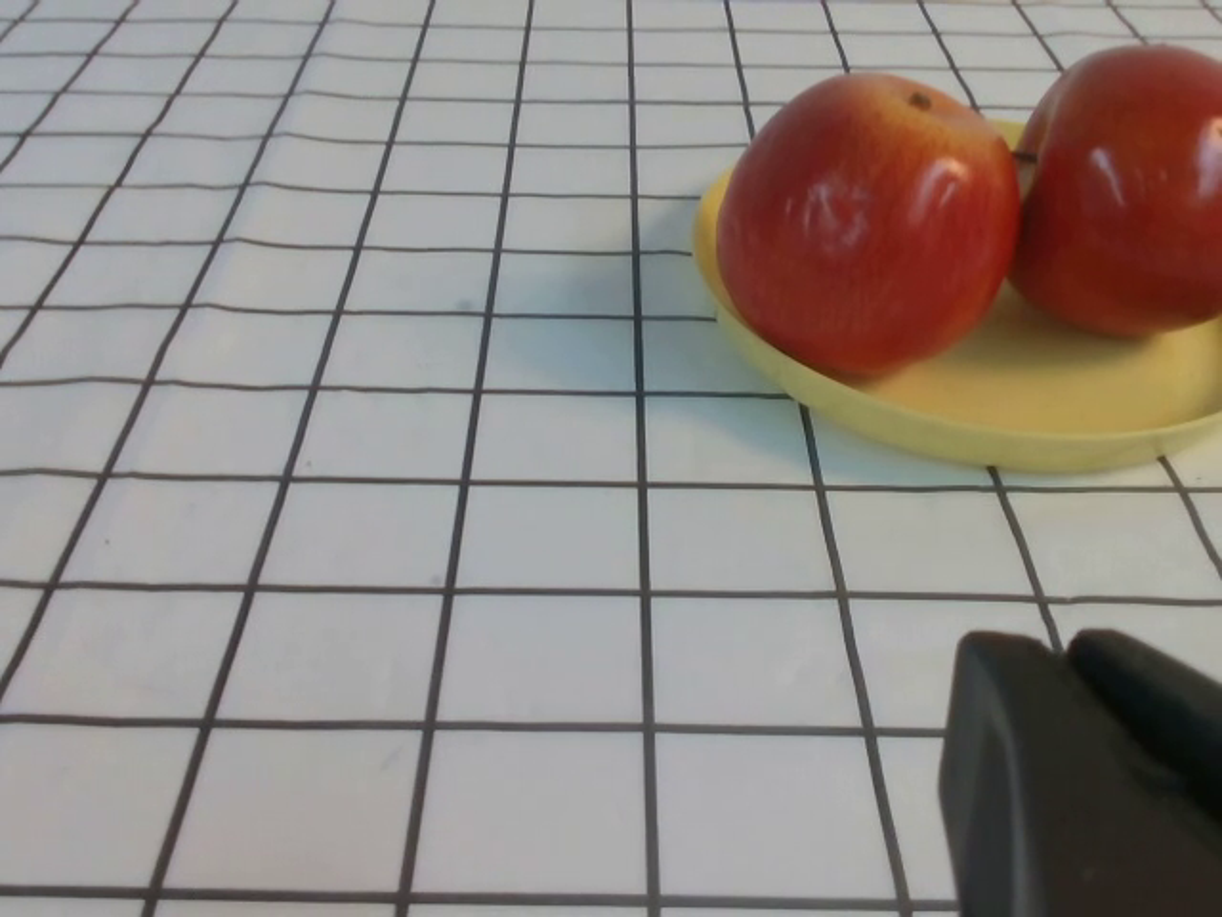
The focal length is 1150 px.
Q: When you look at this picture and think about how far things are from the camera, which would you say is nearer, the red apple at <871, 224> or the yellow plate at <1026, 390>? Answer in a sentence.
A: Of the red apple at <871, 224> and the yellow plate at <1026, 390>, the lower depth value goes to the red apple.
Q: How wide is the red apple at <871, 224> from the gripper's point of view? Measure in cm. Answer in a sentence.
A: Side to side, the width of the red apple at <871, 224> is about 7.9 cm.
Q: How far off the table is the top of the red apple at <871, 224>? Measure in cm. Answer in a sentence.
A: The top of the red apple at <871, 224> is 8.2 cm above the table.
